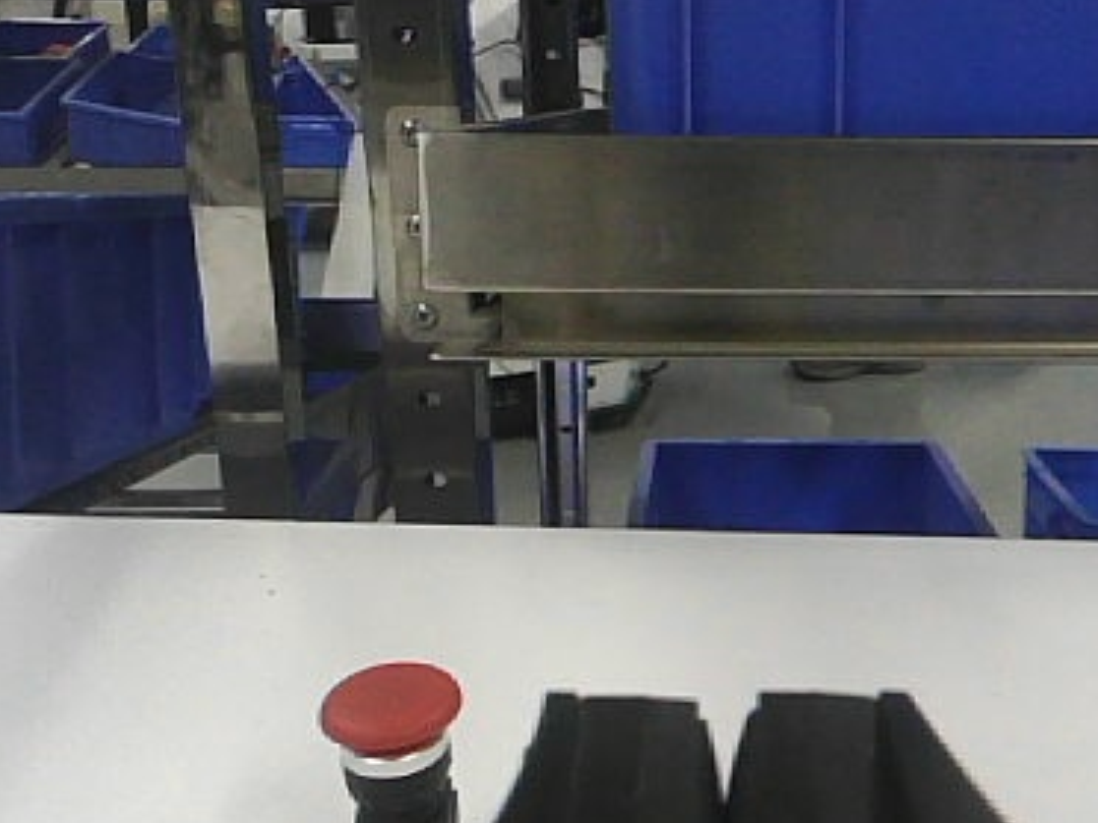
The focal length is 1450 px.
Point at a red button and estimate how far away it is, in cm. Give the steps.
Pixel: (394, 709)
Endpoints: (323, 710), (458, 710)
Size in pixels = 458 - 323 = 135 px
Actual size ≈ 3.6 cm
Depth = focal length · actual size / size in pixels = 1450 · 3.6 / 135 = 38.7 cm
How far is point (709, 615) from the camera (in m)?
0.59
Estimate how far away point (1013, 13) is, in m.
0.62
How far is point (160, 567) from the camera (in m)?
0.62
